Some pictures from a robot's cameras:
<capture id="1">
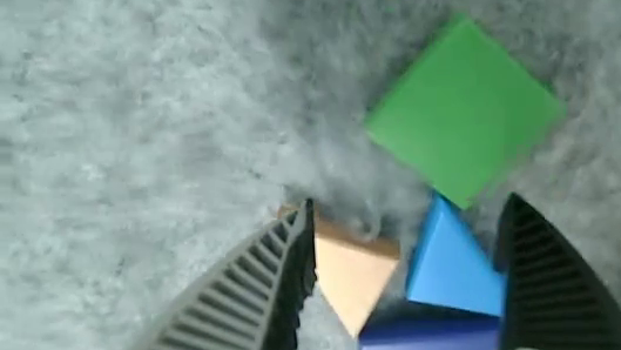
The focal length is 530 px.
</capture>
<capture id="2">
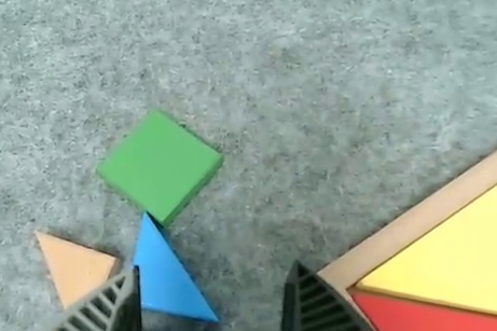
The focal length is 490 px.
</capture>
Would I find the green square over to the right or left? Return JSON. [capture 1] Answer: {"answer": "right"}
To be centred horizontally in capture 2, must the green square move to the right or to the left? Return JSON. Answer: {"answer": "right"}
